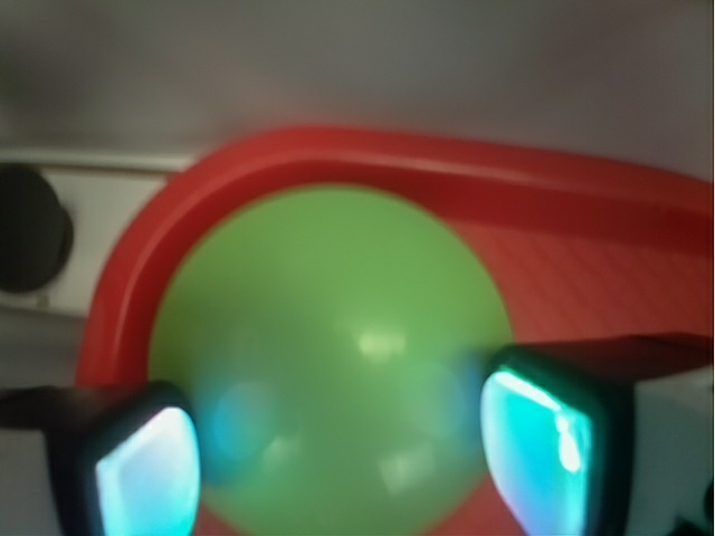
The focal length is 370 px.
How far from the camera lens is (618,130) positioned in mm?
87

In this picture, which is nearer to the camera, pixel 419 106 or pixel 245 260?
pixel 245 260

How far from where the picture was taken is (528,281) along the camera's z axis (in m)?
0.10

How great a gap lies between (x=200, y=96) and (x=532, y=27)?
0.255 ft

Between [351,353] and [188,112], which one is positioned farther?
[188,112]

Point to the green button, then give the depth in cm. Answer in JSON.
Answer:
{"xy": [336, 357], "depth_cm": 6.5}

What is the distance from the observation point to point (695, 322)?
0.327ft

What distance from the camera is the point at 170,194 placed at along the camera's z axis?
90 millimetres

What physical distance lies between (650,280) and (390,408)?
94 mm

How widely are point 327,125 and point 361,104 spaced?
1.0cm

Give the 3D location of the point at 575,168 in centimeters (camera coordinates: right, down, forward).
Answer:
(6.3, -2.8, 9.4)

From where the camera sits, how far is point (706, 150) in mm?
86

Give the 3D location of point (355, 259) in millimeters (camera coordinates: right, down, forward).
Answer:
(3, -3, 68)

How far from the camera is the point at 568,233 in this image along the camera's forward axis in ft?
0.34

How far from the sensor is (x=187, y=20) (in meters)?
0.07

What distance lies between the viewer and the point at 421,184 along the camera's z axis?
0.10 metres

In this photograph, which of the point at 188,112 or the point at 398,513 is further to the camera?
the point at 188,112

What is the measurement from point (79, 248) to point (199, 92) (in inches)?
2.48
